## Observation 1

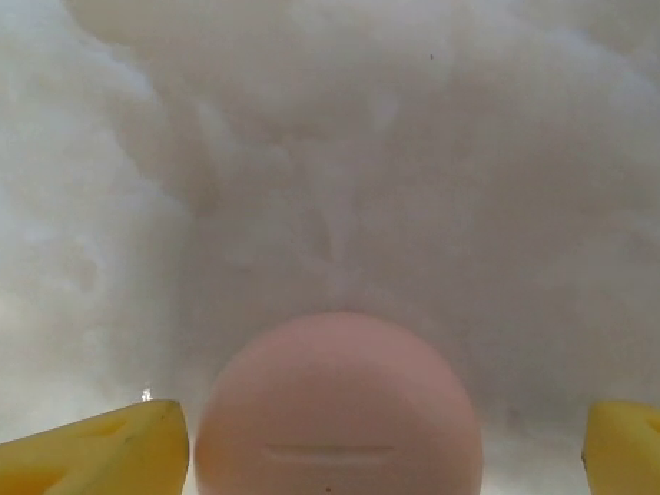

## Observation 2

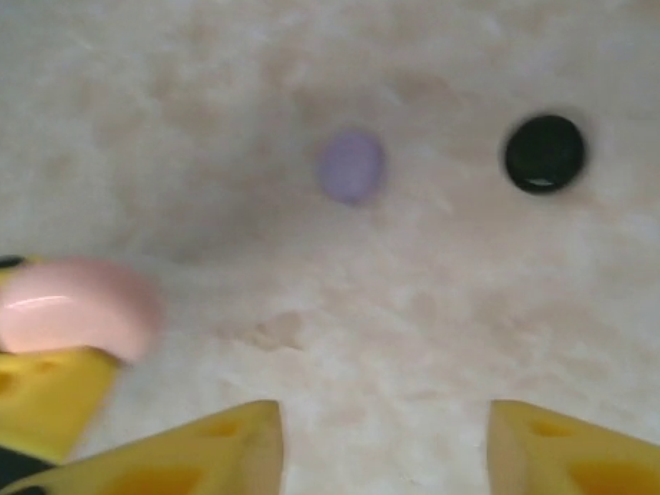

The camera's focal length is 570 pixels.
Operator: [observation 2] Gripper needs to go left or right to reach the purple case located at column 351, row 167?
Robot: left
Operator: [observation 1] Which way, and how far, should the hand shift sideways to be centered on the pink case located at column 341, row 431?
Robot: 0.007 m to the left
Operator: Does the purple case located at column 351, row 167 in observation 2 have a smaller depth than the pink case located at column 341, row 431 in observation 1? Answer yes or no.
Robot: no
